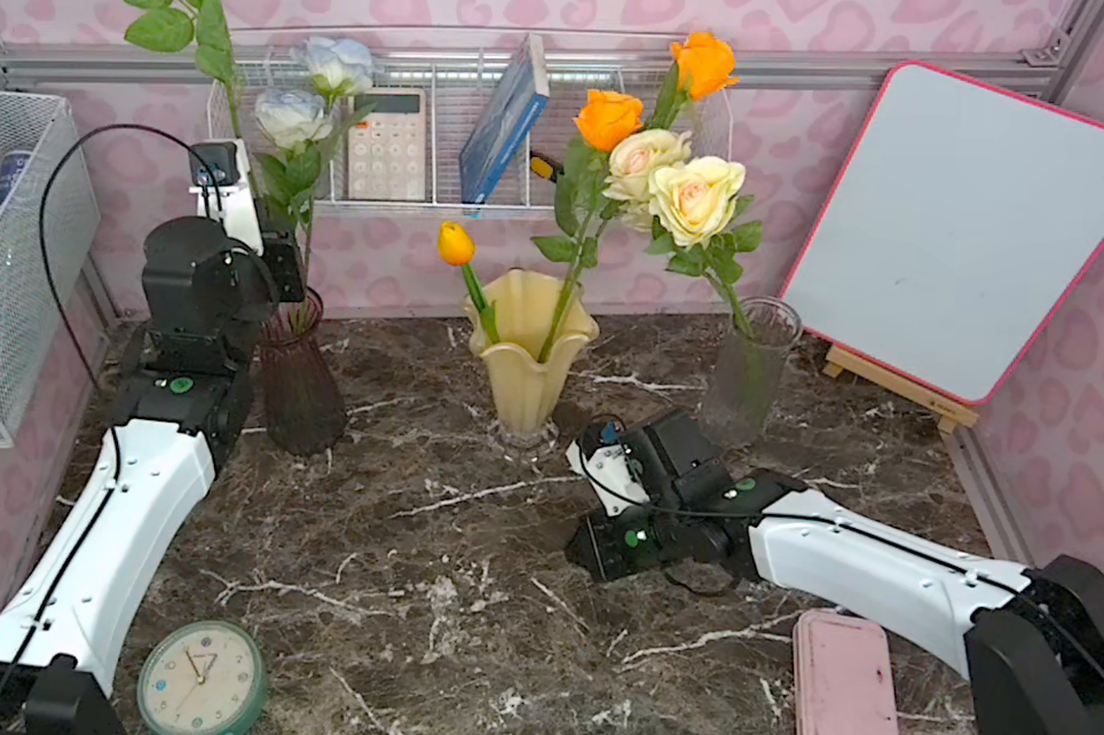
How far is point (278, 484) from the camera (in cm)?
105.6
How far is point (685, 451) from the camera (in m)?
0.714
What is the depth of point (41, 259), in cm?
55.8
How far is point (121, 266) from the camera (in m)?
1.201
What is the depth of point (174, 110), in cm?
103.2
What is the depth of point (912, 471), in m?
1.064
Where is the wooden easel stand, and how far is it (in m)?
(948, 415), 1.080 m
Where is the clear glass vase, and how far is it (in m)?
(762, 329), 1.004 m
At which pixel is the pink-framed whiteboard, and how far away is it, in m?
(946, 239), 0.926 m
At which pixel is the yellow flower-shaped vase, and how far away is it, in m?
(523, 382), 0.940 m
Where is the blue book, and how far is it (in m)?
(499, 136), 0.913 m
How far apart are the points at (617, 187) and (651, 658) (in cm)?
49.2
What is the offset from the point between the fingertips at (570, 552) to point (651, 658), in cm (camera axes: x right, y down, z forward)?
8.7, 11.6, 1.5
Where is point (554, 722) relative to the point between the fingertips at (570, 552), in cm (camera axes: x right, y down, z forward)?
-1.9, 16.7, -2.8
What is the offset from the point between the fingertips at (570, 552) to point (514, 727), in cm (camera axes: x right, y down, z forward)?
-6.0, 17.1, -2.9
